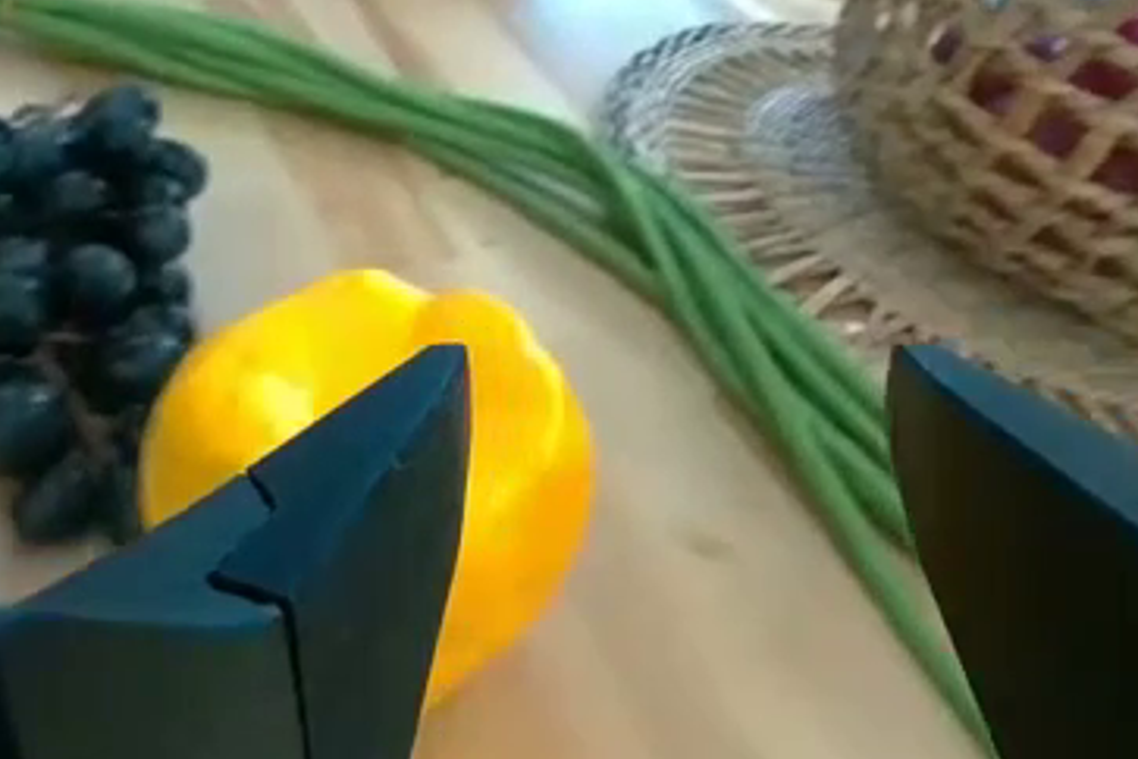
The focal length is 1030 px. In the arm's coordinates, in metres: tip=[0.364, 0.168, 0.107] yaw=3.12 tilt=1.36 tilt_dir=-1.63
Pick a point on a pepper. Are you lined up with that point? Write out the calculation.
Pepper: pixel (521, 465)
Where the gripper would land if lowered straight down: below the image
Gap right in the image ≈ -0.017 m
Gap up in the image ≈ 0.045 m
Image right, in the arm's axes = (cos(yaw), sin(yaw)) = (cos(3.12), sin(3.12)) = (-1.000, 0.022)
Image up, in the arm's axes = (-sin(yaw), cos(yaw)) = (-0.022, -1.000)
Move = gap right × image right + gap up × image up = -0.017 × (-1.000, 0.022) + 0.045 × (-0.022, -1.000) = (0.016, -0.045) m
Goal = tip + move = (0.364, 0.168) + (0.016, -0.045) = (0.380, 0.123) m
Distance to move = √(0.016² + (-0.045)²) = 0.048 m
Lined up (within 0.02 m)? 0.048 ≥ 0.02, so no
